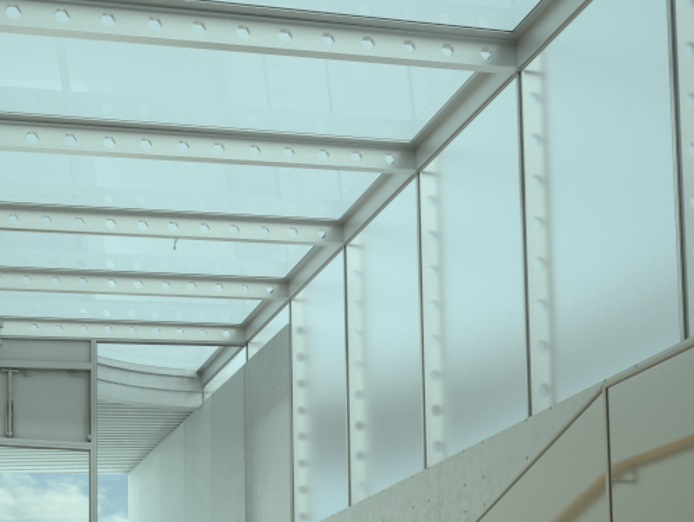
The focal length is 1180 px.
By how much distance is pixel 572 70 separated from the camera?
8.67m

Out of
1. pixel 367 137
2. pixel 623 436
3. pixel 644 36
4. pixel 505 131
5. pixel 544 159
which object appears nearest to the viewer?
pixel 623 436

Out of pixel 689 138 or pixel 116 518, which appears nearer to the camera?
pixel 689 138

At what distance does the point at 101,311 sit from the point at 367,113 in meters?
5.38

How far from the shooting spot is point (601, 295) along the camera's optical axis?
25.8ft

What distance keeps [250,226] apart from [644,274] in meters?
5.32

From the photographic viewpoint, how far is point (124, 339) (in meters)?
14.7

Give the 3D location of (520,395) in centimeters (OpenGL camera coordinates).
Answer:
(123, -94, -862)

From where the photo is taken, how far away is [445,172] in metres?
10.3

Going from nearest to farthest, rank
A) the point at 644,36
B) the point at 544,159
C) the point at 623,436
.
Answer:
the point at 623,436 → the point at 644,36 → the point at 544,159

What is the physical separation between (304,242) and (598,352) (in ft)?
16.0

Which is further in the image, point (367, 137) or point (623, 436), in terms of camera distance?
point (367, 137)

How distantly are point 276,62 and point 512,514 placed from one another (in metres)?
4.92

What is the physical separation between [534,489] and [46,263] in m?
8.57

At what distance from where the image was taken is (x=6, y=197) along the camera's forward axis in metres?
11.1

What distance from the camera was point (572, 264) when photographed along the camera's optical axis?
27.1 feet

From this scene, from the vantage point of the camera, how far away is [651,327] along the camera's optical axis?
7308mm

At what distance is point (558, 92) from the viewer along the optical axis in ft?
28.9

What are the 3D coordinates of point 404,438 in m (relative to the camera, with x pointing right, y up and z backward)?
(0.51, -1.49, -10.38)

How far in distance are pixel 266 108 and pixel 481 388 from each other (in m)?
2.78

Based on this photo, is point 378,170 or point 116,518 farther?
point 116,518

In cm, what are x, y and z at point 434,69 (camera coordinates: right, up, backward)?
(62, 133, -972)

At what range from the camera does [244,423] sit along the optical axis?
49.0 ft
